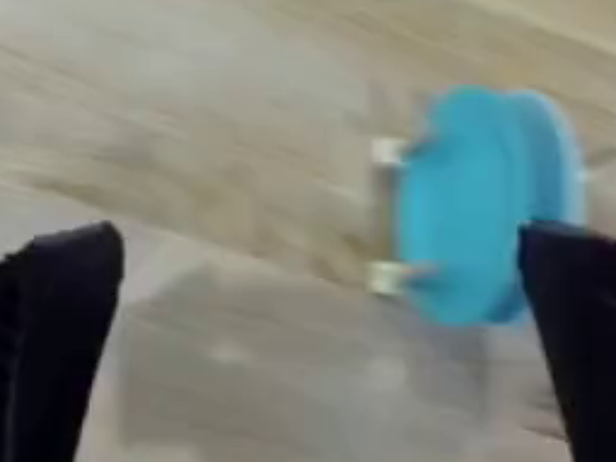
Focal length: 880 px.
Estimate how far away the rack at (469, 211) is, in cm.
39.9
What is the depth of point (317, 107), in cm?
48.6
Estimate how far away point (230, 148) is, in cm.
47.2
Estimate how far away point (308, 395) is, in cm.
45.7
